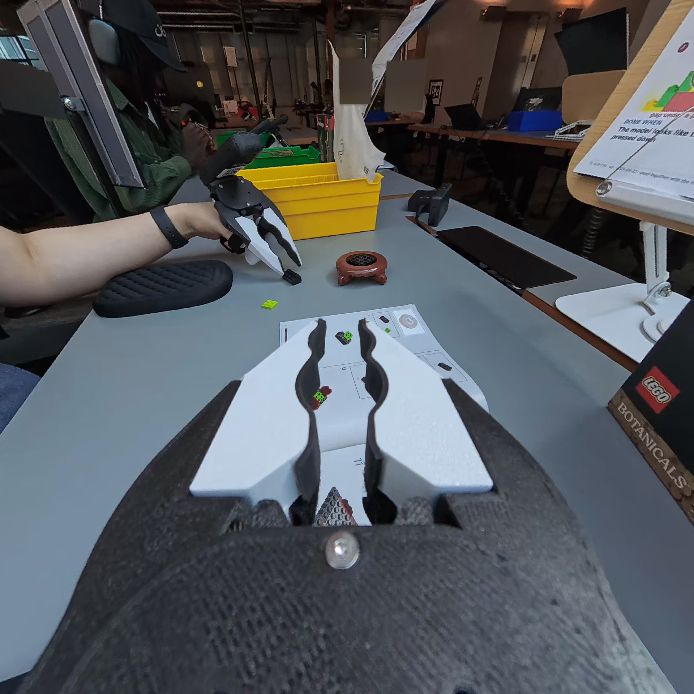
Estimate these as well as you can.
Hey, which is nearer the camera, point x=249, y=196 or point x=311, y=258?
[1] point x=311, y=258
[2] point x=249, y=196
[2]

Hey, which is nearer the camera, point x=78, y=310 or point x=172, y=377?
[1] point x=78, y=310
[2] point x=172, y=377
[2]

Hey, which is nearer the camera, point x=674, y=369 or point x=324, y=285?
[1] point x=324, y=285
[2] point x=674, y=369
[2]

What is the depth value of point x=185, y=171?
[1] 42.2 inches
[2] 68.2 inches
[1]

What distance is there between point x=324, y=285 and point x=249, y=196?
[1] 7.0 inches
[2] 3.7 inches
[1]

